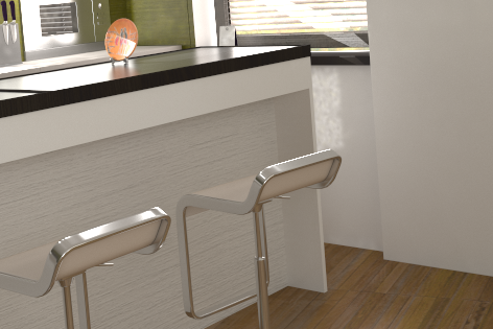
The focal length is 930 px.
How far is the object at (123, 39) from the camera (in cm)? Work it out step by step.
Opposite edges: (120, 18), (120, 60)
Actual span ≈ 18.2 cm
Apparent span = 60 - 18 = 42 px
Depth = focal length × actual span / apparent span = 930 × 18.2 / 42 = 403.0 cm
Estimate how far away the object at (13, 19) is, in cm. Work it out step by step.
Opposite edges: (10, 0), (15, 43)
Actual span ≈ 23.0 cm
Apparent span = √((15 - 10)² + (43 - 0)²) = 43 px
Depth = focal length × actual span / apparent span = 930 × 23.0 / 43 = 497.4 cm
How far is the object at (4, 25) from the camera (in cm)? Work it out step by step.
Opposite edges: (3, 0), (7, 45)
Actual span ≈ 24.6 cm
Apparent span = √((7 - 3)² + (45 - 0)²) = 45 px
Depth = focal length × actual span / apparent span = 930 × 24.6 / 45 = 508.4 cm
